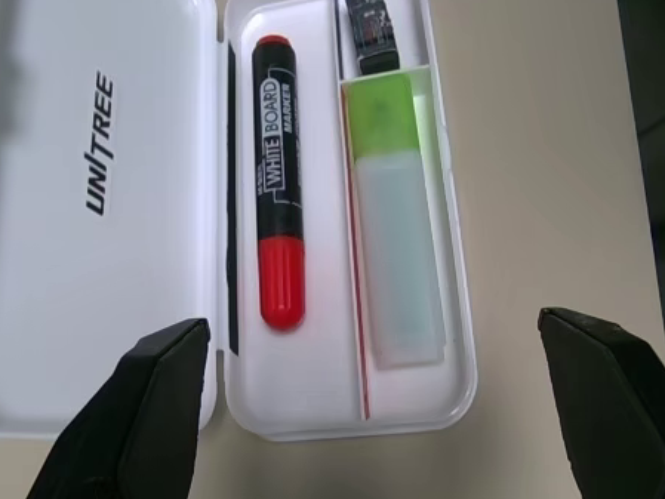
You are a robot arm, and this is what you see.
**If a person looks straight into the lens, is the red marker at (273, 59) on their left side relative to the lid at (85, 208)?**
yes

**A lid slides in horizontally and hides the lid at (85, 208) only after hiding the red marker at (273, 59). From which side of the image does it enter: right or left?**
right

